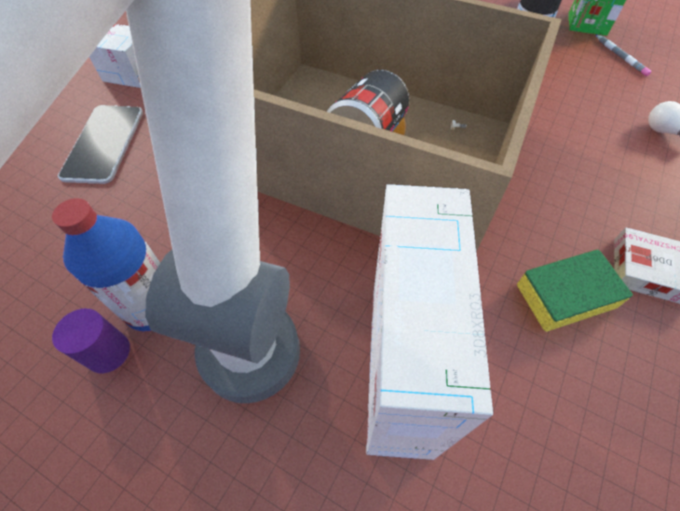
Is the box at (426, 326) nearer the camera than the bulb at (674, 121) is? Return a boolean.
True

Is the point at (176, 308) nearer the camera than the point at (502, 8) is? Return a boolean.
True

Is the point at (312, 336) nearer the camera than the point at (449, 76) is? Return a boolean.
True

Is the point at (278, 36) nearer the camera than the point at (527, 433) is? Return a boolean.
False

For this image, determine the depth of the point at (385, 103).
493 millimeters

